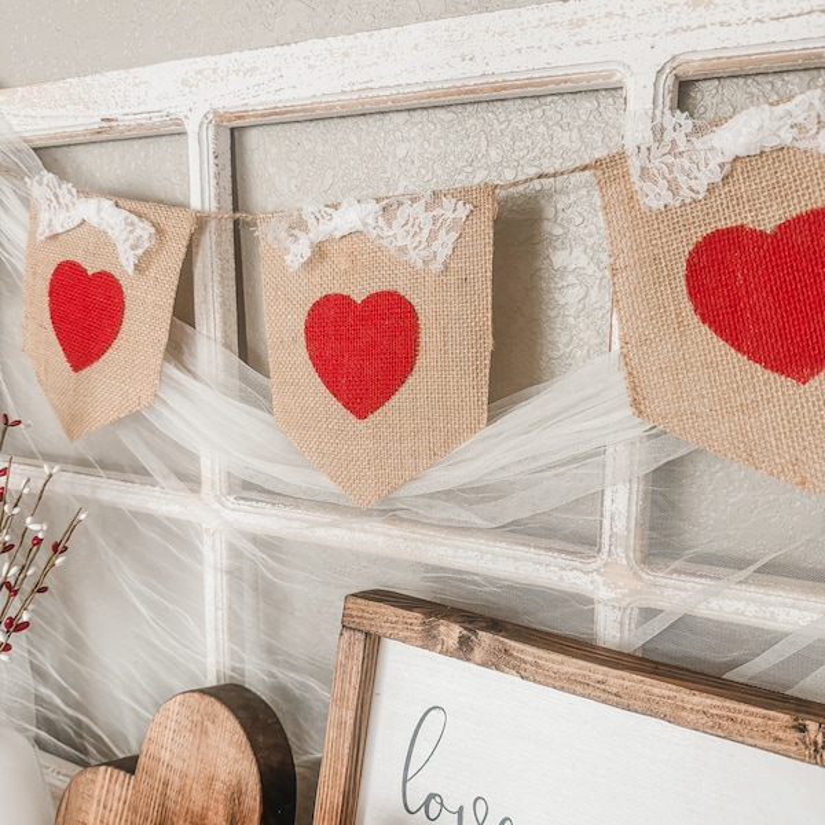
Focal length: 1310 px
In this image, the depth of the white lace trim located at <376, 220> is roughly 33.5 inches.
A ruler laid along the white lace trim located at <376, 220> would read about 5.2 inches.
